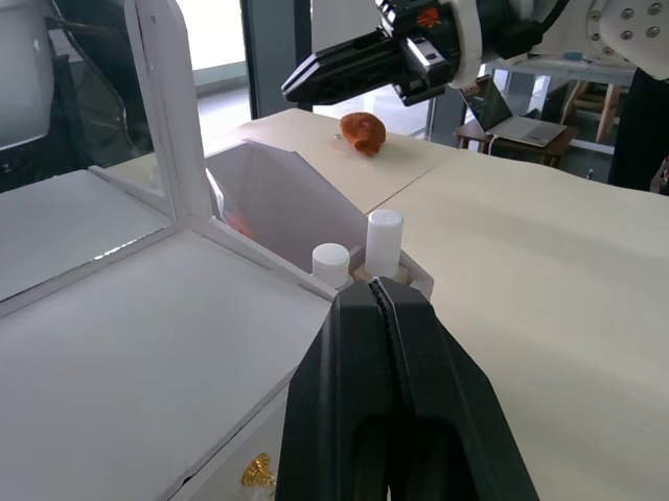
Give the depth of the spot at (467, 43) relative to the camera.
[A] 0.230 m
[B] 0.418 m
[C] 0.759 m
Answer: [A]
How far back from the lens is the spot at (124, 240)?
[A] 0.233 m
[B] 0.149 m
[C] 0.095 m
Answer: [A]
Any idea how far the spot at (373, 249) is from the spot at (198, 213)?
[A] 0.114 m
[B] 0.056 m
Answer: [A]
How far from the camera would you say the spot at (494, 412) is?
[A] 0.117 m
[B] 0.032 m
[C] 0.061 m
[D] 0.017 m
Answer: [C]
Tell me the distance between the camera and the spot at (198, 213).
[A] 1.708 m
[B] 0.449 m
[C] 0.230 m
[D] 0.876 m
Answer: [C]
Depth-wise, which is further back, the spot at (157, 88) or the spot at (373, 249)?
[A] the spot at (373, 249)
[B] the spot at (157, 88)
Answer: [A]
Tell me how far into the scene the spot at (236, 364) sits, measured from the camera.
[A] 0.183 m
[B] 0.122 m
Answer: [A]
